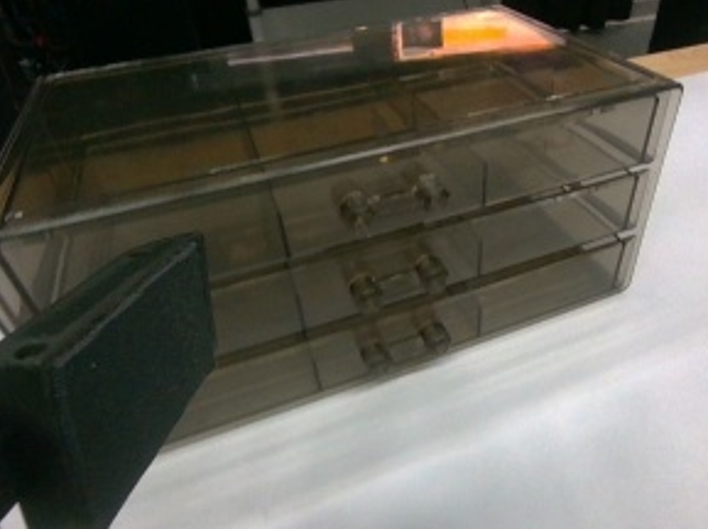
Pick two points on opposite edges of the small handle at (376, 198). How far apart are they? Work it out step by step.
True size ≈ 3.4 cm
Edge pixels: (340, 208), (439, 181)
Apparent size = √((439 - 340)² + (208 - 181)²) = 103 px
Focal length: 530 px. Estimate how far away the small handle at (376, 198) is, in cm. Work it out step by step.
Depth = focal length × true size / apparent size = 530 × 3.4 / 103 = 17.5 cm
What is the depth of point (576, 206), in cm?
21.0
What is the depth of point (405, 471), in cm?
18.9
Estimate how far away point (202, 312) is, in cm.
8.2
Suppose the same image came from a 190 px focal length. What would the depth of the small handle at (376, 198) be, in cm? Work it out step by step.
Depth = focal length × true size / apparent size = 190 × 3.4 / 103 = 6.3 cm
